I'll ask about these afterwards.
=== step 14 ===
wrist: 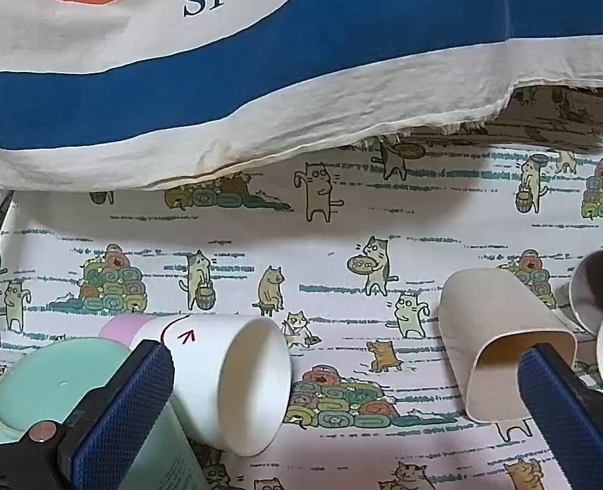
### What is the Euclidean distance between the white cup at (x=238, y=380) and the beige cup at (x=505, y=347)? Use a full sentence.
Measured in 3D, the distance from the white cup at (x=238, y=380) to the beige cup at (x=505, y=347) is 18.6 cm.

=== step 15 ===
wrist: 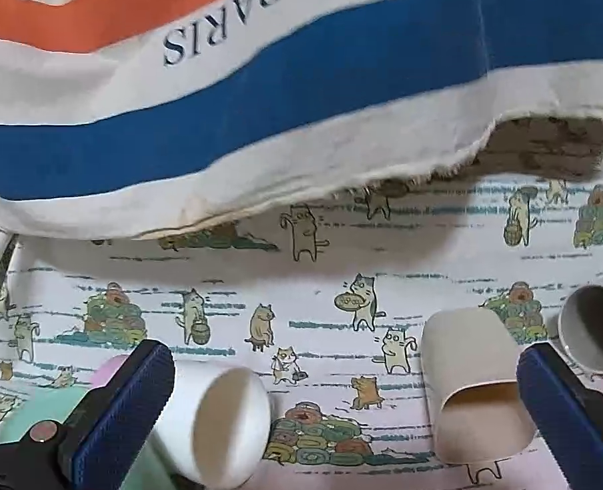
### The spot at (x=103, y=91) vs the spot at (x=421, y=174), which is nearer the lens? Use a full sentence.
Between the spot at (x=103, y=91) and the spot at (x=421, y=174), the one closer to the camera is the spot at (x=421, y=174).

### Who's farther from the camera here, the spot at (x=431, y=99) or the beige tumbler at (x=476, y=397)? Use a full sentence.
Between the spot at (x=431, y=99) and the beige tumbler at (x=476, y=397), the object deeper in the scene is the beige tumbler at (x=476, y=397).

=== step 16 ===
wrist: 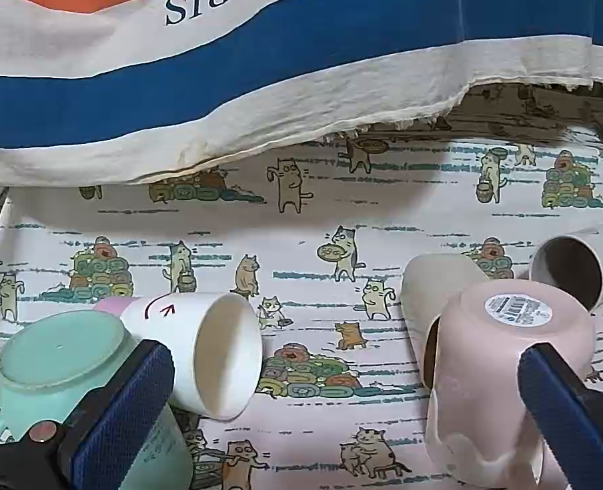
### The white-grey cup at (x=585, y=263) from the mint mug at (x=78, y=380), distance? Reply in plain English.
Straight-line distance, the white-grey cup at (x=585, y=263) to the mint mug at (x=78, y=380): 44.3 cm.

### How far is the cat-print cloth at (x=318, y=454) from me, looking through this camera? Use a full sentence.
Seen from the camera, the cat-print cloth at (x=318, y=454) lies at a depth of 21.1 cm.

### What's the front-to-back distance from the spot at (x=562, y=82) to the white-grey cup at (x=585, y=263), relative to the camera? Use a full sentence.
Seen from the camera, the white-grey cup at (x=585, y=263) lies further off than the spot at (x=562, y=82) by about 7.6 cm.

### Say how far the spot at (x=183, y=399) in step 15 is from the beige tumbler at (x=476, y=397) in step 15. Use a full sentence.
The Euclidean distance from the spot at (x=183, y=399) in step 15 to the beige tumbler at (x=476, y=397) in step 15 measures 20.0 cm.

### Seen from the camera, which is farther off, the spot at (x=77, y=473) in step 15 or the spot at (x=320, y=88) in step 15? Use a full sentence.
Comparing the spot at (x=77, y=473) in step 15 with the spot at (x=320, y=88) in step 15, the object at greater depth is the spot at (x=320, y=88) in step 15.

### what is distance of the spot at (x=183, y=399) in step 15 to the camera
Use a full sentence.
The spot at (x=183, y=399) in step 15 lies at roughly 20.1 cm from the camera.

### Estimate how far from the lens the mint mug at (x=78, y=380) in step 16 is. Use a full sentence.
Measured from the camera, the mint mug at (x=78, y=380) in step 16 is 14.1 cm away.

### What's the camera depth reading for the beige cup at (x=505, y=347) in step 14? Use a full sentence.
The beige cup at (x=505, y=347) in step 14 lies at roughly 26.1 cm from the camera.

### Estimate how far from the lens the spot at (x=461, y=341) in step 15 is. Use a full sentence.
Looking through the camera, the spot at (x=461, y=341) in step 15 is about 24.9 cm away.

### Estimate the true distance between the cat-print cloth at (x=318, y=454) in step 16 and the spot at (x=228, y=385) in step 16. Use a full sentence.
The vector from the cat-print cloth at (x=318, y=454) in step 16 to the spot at (x=228, y=385) in step 16 has a length of 8.2 cm.

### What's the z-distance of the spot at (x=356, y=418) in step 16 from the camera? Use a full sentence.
Relative to the camera, the spot at (x=356, y=418) in step 16 sits at a depth of 23.8 cm.

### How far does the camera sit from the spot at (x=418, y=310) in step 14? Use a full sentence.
The depth of the spot at (x=418, y=310) in step 14 is 35.1 cm.

